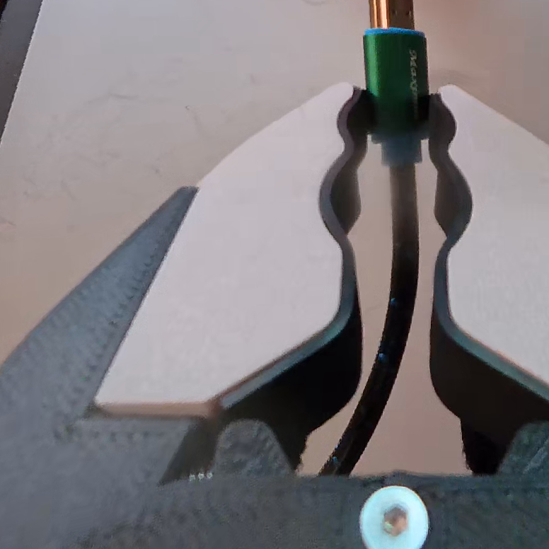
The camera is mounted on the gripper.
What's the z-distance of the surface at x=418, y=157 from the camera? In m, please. 0.131 m.
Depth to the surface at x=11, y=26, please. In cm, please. 33.1 cm.
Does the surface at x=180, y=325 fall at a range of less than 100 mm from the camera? Yes.
